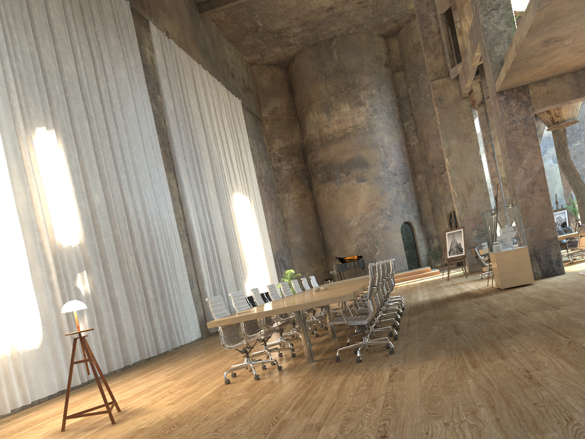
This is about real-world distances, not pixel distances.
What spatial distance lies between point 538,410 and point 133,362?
862cm

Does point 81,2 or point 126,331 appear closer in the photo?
point 126,331

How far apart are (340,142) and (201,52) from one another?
824 centimetres

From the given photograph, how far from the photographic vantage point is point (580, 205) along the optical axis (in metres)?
17.4

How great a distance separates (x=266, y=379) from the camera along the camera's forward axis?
5.71 m

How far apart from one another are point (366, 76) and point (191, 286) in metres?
15.7

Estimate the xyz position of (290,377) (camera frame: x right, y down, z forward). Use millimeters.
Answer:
(-24, 1683, 5486)

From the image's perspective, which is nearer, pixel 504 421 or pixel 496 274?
pixel 504 421

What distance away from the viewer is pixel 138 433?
14.4ft

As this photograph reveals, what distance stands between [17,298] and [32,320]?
0.39 m

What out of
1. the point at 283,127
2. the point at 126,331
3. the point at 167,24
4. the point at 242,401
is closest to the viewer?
the point at 242,401

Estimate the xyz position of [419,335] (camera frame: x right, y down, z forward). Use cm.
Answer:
(160, 145, 651)

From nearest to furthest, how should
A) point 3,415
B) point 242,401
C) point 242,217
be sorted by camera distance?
1. point 242,401
2. point 3,415
3. point 242,217

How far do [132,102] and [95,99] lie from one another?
1.59 meters

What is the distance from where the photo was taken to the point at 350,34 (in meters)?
25.8

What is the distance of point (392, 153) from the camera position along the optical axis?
83.5ft

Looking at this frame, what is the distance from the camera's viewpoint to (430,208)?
85.8ft

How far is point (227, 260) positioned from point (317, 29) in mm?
12933

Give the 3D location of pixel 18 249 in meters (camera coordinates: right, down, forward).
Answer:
(-4.08, 0.44, 7.94)

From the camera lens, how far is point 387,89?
26.1 metres

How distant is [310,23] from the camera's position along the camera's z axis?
78.7 ft

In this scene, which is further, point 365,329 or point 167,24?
point 167,24

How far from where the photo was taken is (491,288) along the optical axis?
1084 cm
